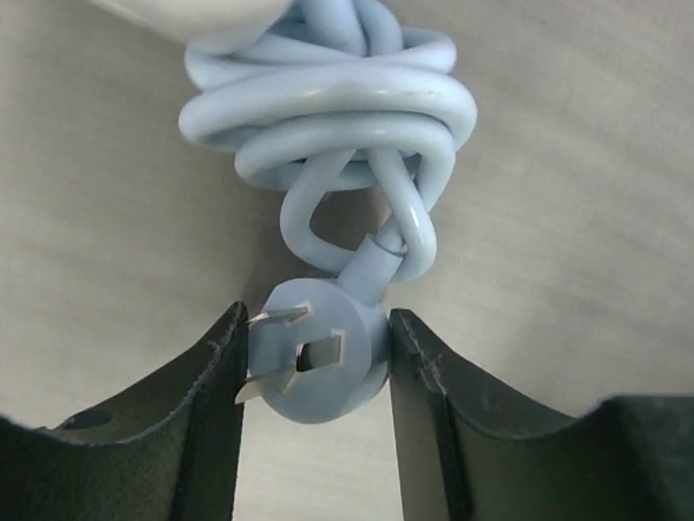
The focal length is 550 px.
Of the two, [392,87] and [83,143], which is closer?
[392,87]

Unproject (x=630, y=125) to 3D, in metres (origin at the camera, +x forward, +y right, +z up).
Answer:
(0.158, 0.083, 0.039)

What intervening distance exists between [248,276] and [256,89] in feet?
0.20

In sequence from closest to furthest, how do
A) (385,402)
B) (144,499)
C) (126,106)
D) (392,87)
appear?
(144,499) → (392,87) → (126,106) → (385,402)

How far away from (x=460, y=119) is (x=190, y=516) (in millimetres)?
85

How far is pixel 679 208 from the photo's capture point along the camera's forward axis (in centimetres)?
17.3

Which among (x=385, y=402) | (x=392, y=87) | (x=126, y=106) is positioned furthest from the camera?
(x=385, y=402)

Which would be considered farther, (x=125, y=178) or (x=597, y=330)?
(x=597, y=330)

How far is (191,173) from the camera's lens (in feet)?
0.44

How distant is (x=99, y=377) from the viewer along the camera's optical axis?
0.487 feet

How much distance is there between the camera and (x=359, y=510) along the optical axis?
0.612 feet

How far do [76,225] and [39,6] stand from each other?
0.05m

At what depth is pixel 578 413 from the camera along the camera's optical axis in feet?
0.64

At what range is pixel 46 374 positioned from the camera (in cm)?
14.5

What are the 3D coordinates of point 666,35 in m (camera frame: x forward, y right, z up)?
(0.151, 0.089, 0.063)

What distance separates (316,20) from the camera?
11.0 centimetres

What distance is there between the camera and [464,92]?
0.350 ft

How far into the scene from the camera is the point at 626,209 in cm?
16.8

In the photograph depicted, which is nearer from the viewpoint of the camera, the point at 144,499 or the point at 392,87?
the point at 144,499

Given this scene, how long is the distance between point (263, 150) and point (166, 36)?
41 millimetres

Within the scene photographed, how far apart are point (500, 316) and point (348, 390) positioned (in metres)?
0.07

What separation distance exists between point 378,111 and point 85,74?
70mm

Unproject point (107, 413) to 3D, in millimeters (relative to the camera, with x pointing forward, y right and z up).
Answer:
(79, -35, -22)
